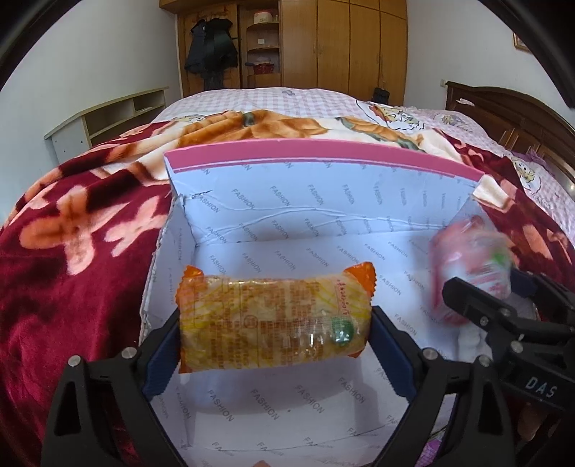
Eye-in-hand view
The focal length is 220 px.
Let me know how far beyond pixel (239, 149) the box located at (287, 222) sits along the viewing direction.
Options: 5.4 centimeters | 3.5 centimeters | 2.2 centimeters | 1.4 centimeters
5.4 centimeters
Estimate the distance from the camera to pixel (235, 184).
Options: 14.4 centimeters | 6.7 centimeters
14.4 centimeters
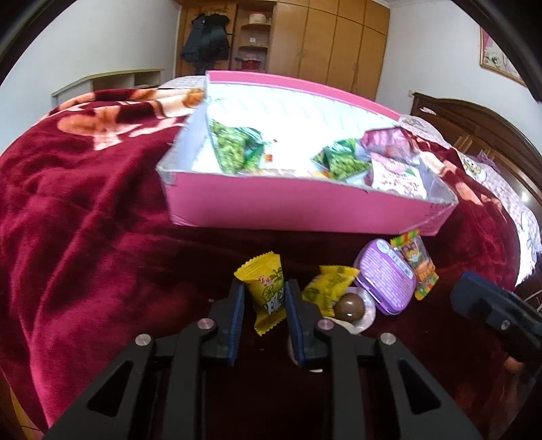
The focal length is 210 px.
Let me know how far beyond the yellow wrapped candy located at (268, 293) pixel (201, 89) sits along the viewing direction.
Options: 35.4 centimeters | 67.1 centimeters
35.4 centimeters
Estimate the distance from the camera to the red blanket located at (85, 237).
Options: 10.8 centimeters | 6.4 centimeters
10.8 centimeters
